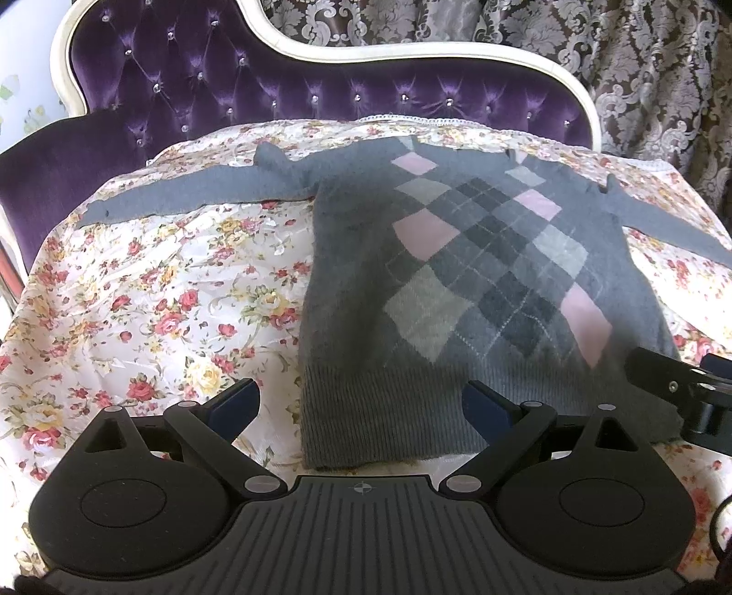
Point to a small grey sweater, then give the depth in inches.
(457, 274), 10.0 inches

Do you see a floral cloth anywhere?
yes

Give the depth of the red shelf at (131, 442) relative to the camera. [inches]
red shelf not visible

How far does the spot at (225, 76) lie from the point of view of this shot (inches)?
21.5 inches

